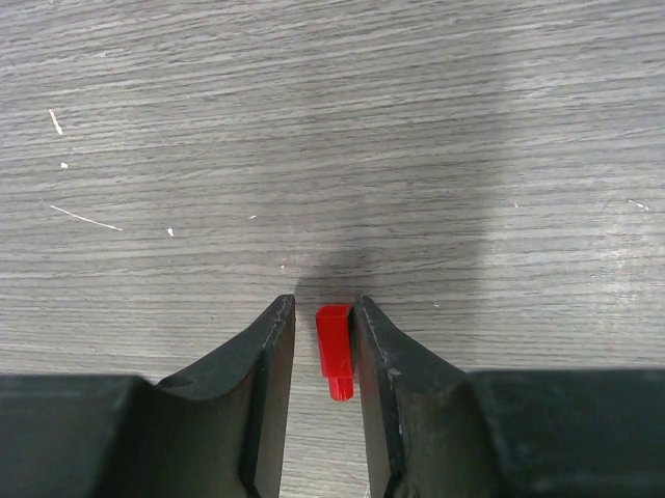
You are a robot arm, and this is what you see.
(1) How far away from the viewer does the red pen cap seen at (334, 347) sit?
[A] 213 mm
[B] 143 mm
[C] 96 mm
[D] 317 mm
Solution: B
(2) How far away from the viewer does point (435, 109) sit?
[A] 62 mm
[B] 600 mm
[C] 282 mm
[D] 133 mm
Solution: D
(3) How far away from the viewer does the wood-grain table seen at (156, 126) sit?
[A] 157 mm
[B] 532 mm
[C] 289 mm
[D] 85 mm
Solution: A
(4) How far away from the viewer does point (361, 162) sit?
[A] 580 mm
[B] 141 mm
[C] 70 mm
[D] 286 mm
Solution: B
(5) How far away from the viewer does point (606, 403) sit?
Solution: 32 mm.
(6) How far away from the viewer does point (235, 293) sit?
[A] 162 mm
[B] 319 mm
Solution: A
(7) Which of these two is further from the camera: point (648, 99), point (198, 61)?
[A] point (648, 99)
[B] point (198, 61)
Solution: B
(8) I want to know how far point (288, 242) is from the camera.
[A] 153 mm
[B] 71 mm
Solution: A
